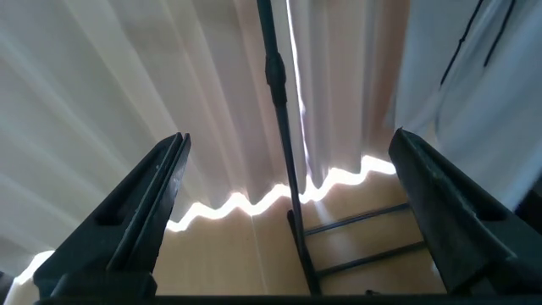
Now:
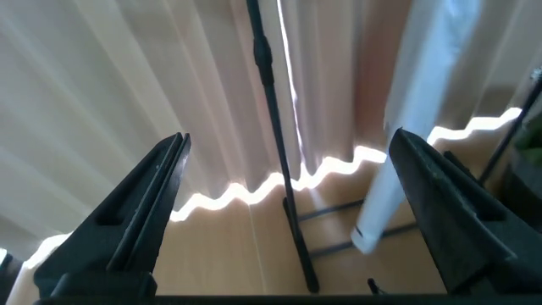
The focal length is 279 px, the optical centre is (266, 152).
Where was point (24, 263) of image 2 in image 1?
[15, 278]
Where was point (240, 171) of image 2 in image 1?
[242, 181]
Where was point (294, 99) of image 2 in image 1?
[301, 111]
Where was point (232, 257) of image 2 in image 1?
[234, 273]
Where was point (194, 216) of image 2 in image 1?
[194, 226]
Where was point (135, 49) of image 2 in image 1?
[134, 59]
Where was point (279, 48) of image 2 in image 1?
[288, 61]
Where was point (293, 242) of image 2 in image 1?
[298, 258]
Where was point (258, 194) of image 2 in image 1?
[261, 205]
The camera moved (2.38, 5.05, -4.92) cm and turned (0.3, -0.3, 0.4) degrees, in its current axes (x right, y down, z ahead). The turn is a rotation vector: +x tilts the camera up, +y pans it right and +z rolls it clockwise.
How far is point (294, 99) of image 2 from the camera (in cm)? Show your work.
Same point in image 1: (301, 111)
Lens distortion: small
With the camera's turn undone = (301, 111) rotated by (-0.3, 0.3, -0.4) degrees = (302, 112)
Disparity in y = 112 - 99 = 13 px
Pixels from centre = 112 - 152 = -40 px
Depth = (focal length * move down - pixels from centre * move ahead) / disparity = (279 * 5.05 - (-40) * (-4.92)) / 13 = (1408.95 - 196.8) / 13 = 1212.15 / 13 = 93.2 cm
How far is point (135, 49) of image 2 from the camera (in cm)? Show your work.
Same point in image 1: (134, 59)
Lens distortion: small
With the camera's turn undone = (134, 59) rotated by (-0.3, 0.3, -0.4) degrees = (135, 62)
Disparity in y = 62 - 49 = 13 px
Pixels from centre = 62 - 152 = -90 px
Depth = (focal length * move down - pixels from centre * move ahead) / disparity = (279 * 5.05 - (-90) * (-4.92)) / 13 = (1408.95 - 442.8) / 13 = 966.15 / 13 = 74.3 cm
